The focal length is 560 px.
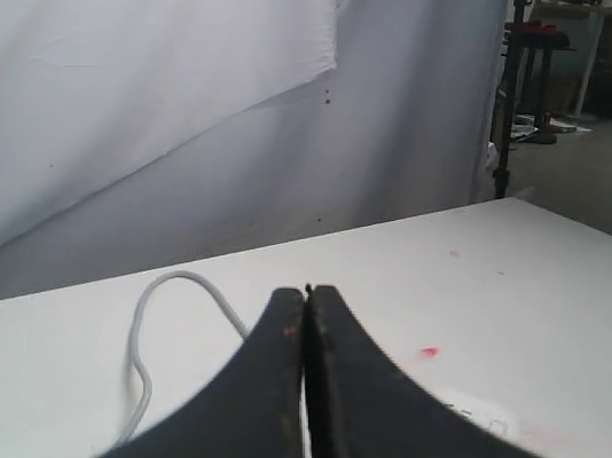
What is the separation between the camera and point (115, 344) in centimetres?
56.7

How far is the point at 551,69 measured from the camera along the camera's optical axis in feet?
15.060

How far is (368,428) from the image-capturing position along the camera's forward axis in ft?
0.218

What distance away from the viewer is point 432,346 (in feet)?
1.964

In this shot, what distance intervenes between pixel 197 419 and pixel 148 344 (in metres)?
0.532

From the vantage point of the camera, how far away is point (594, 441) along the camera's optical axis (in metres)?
0.485

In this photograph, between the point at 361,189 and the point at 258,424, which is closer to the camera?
the point at 258,424

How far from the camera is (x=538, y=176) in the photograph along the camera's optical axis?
3516mm

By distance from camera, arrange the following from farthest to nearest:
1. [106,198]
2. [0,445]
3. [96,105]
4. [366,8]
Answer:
[366,8]
[106,198]
[96,105]
[0,445]

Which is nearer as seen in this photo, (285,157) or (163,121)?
(163,121)

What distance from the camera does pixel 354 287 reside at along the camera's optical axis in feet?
2.313

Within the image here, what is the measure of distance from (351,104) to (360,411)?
1.088 m

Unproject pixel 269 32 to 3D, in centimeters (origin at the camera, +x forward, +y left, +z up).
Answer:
(96.9, 6.3, 34.3)

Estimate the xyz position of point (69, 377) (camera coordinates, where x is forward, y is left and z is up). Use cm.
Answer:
(51.9, 21.4, -13.3)

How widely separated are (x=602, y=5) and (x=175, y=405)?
16.406 feet

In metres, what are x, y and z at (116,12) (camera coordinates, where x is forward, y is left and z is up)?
(0.823, 0.281, 0.321)

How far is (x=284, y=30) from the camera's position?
0.983 metres

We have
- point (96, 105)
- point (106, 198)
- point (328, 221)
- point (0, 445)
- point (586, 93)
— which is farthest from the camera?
point (586, 93)

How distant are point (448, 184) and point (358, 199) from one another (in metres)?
0.253

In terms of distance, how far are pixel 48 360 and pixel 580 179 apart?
11.682 ft

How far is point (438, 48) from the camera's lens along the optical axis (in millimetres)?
1165

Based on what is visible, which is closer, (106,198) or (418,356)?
(418,356)

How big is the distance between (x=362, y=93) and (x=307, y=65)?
0.479 ft
